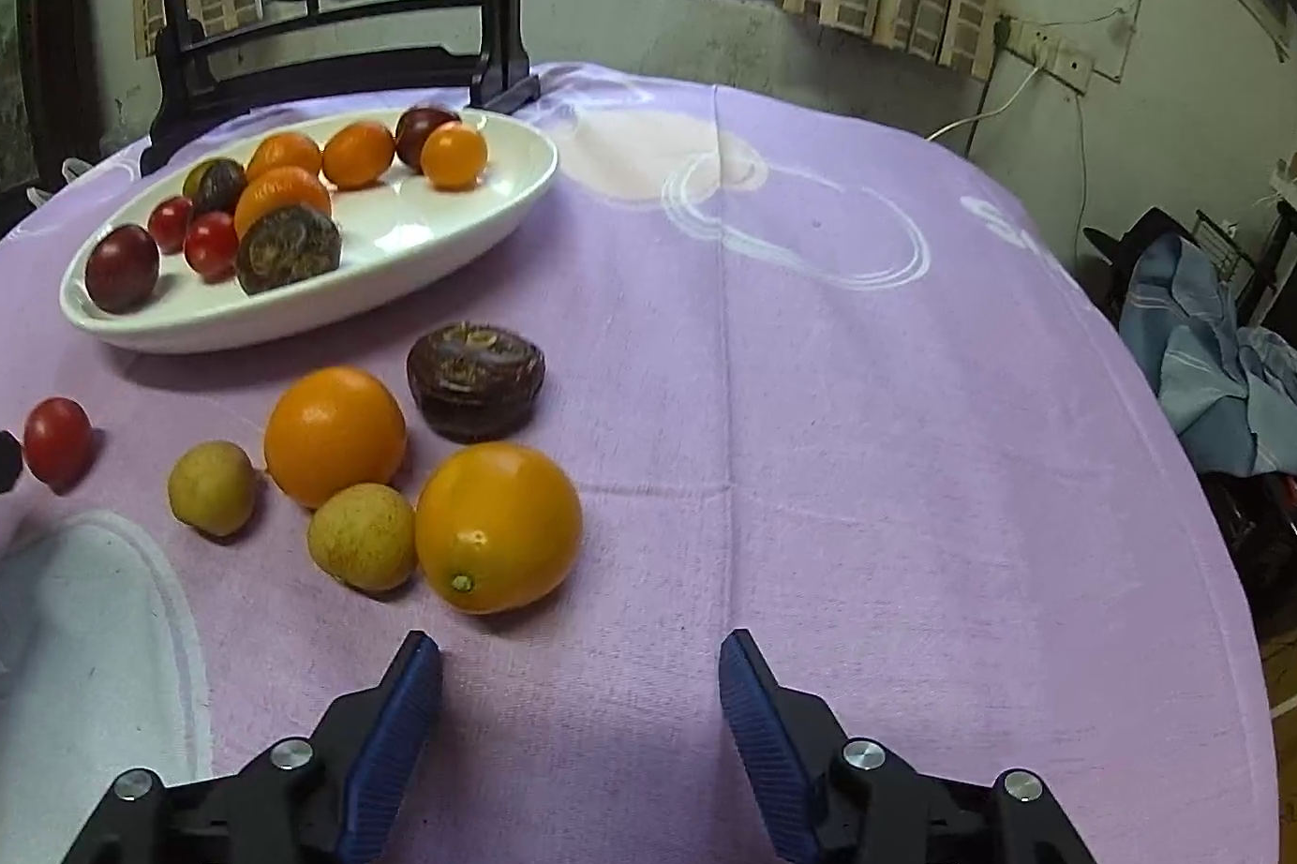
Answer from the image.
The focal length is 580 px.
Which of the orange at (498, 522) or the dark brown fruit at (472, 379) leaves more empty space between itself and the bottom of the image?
the dark brown fruit
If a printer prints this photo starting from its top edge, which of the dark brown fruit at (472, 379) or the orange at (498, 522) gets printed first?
the dark brown fruit
